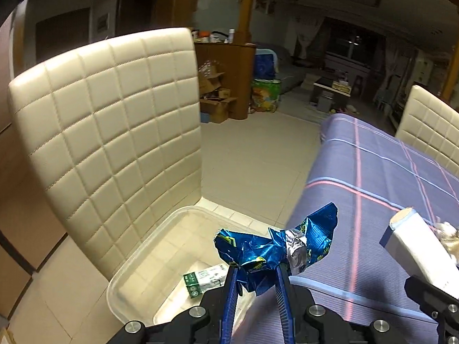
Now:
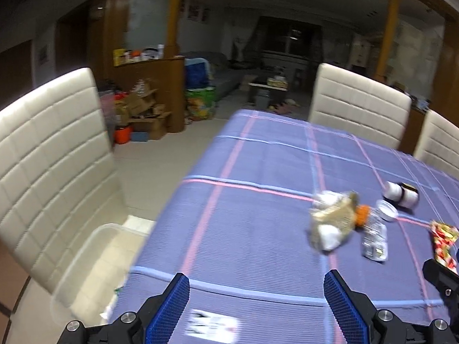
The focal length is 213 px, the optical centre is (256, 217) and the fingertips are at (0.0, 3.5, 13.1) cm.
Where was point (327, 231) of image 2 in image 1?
[452, 260]
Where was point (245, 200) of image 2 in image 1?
[383, 215]
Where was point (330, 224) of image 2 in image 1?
[453, 254]
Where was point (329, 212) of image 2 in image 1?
[455, 243]
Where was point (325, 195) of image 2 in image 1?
[445, 225]
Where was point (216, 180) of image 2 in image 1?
[354, 188]
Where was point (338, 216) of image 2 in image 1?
out of view
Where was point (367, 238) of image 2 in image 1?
out of view
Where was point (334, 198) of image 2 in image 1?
[453, 230]
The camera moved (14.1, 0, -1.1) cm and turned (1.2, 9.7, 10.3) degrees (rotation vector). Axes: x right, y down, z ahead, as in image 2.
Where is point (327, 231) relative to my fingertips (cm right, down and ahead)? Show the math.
In image 1: (452, 260)
Lens distortion: too large to triangulate
Depth by eye ≈ 23.4 cm
Right of the camera ≈ 8.1 cm
Down from the camera ≈ 1.6 cm
Offset = (right, down, depth) - fingertips = (8.1, 1.6, 23.4) - (0.0, 3.5, 13.1) = (8.1, -1.9, 10.3) cm
Between the fingers? no
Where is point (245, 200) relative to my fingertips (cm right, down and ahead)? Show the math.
In image 1: (383, 215)
Lens distortion: too large to triangulate
Depth by eye ≈ 29.0 cm
Right of the camera = (x - centre x) * depth / focal length = (245 - 256) * 29.0 / 213 = -1.5 cm
Down from the camera = (y - centre y) * depth / focal length = (200 - 217) * 29.0 / 213 = -2.3 cm
Offset = (right, down, depth) - fingertips = (-1.5, -2.3, 29.0) - (0.0, 3.5, 13.1) = (-1.5, -5.8, 15.9) cm
Between the fingers? no
